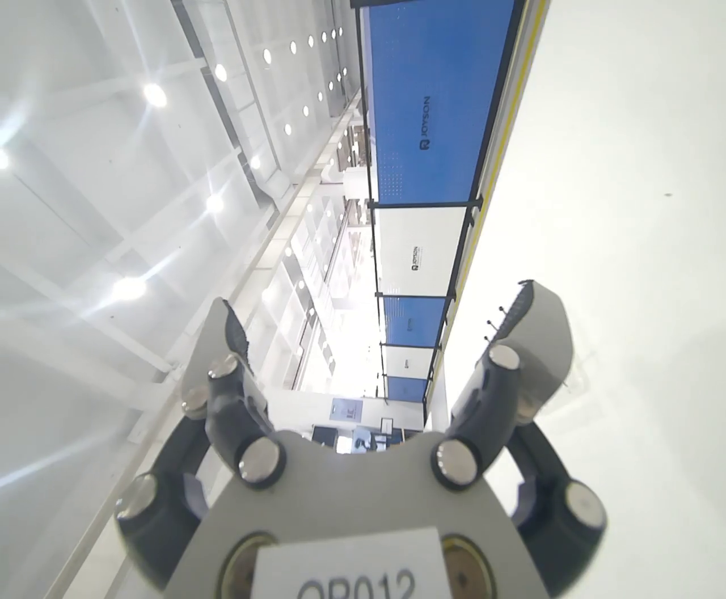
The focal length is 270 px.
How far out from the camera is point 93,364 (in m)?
2.691

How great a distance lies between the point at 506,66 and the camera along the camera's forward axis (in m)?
1.796

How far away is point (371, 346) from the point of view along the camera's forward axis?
22.585 ft

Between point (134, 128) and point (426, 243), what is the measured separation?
340.8 cm

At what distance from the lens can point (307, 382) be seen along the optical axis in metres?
6.726

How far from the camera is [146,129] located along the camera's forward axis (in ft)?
9.223

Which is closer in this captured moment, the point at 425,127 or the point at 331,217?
the point at 425,127

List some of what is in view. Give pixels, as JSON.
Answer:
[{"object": "zip ties", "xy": [493, 324]}]

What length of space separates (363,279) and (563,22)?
6.875 m

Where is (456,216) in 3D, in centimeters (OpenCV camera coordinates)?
(91.8, -72.1, 262.7)

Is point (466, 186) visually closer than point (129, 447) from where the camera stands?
Yes

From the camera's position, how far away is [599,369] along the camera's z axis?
0.685 ft

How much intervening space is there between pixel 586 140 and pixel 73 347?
4003 mm

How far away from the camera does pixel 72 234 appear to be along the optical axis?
2.358 metres

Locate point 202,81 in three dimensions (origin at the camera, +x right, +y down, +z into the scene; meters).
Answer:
(-2.214, -2.739, 3.347)

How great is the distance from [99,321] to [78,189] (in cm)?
135.5

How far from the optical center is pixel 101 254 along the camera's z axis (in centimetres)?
263.0

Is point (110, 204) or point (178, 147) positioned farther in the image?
point (178, 147)
